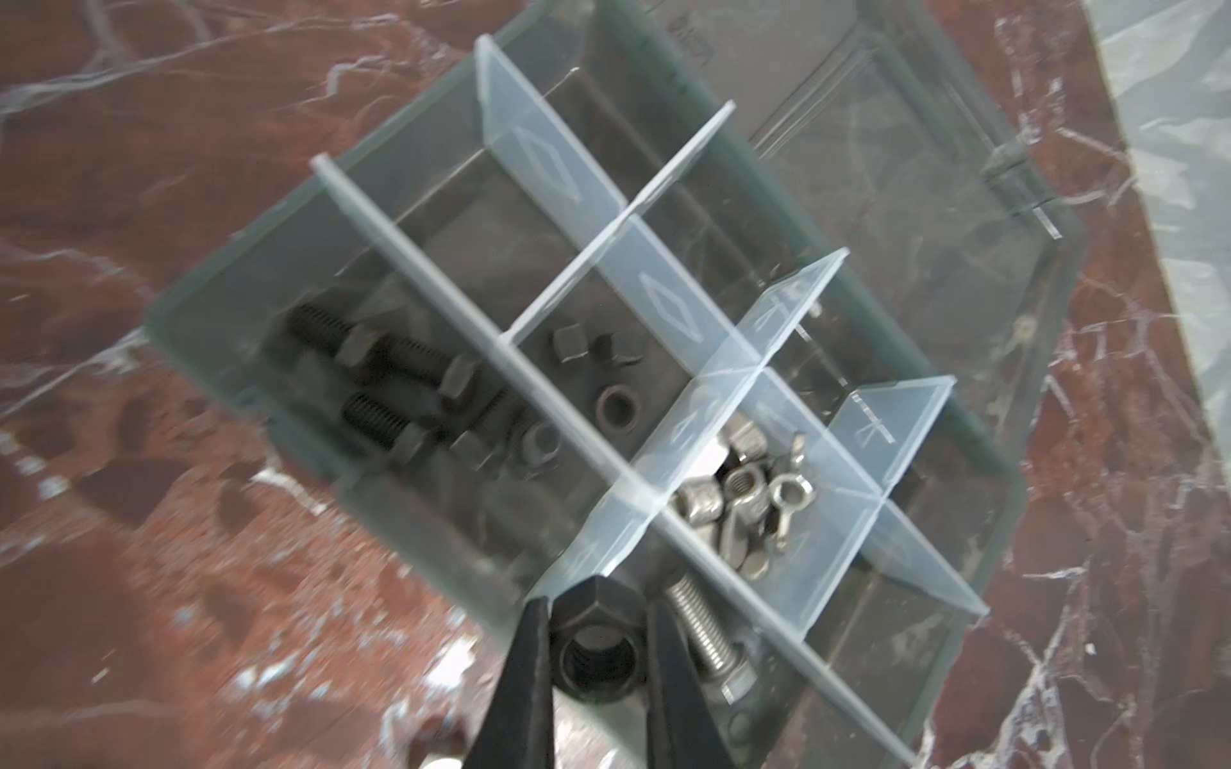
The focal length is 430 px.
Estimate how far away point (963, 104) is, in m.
0.282
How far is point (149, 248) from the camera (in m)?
0.161
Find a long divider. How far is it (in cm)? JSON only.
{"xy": [434, 280], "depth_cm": 13.1}
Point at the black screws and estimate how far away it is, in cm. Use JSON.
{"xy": [375, 420], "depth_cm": 16.1}
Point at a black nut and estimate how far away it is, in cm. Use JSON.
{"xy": [601, 664], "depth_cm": 7.6}
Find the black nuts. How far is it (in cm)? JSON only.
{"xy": [617, 408], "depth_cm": 20.0}
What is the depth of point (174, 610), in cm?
15.4
